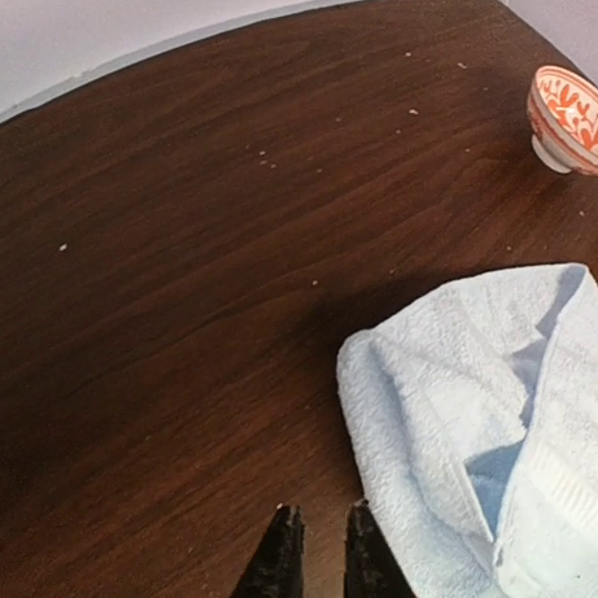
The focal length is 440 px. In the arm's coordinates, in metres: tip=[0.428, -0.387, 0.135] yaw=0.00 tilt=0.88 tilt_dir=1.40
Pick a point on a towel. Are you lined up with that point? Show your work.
Towel: pixel (510, 439)
Going straight down, the gripper lands at: (273, 507)
Offset right in the picture ≈ 0.114 m
Offset up in the picture ≈ 0.031 m
Picture right, in the arm's axes = (cos(yaw), sin(yaw)) = (cos(0.00), sin(0.00)) = (1.000, 0.000)
Picture up, in the arm's axes = (-sin(yaw), cos(yaw)) = (0.000, 1.000)
Move = offset right * picture right + offset up * picture up = 0.114 * (1.000, 0.000) + 0.031 * (0.000, 1.000) = (0.114, 0.031) m
Goal = tip + move = (0.428, -0.387) + (0.114, 0.031) = (0.542, -0.356) m
Distance to move = sqrt(0.114^2 + 0.031^2) = 0.118 m
Lined up (within 0.02 m)? 0.118 >= 0.02, so no
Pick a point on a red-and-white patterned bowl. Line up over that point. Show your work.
Red-and-white patterned bowl: pixel (562, 136)
Going straight down, the gripper lands at: (273, 507)
Offset right in the picture ≈ 0.202 m
Offset up in the picture ≈ 0.247 m
Picture right, in the arm's axes = (cos(yaw), sin(yaw)) = (cos(0.00), sin(0.00)) = (1.000, 0.000)
Picture up, in the arm's axes = (-sin(yaw), cos(yaw)) = (0.000, 1.000)
Move = offset right * picture right + offset up * picture up = 0.202 * (1.000, 0.000) + 0.247 * (0.000, 1.000) = (0.202, 0.247) m
Goal = tip + move = (0.428, -0.387) + (0.202, 0.247) = (0.630, -0.140) m
Distance to move = sqrt(0.202^2 + 0.247^2) = 0.319 m
Already lined up (within 0.02 m)? 0.319 >= 0.02, so no
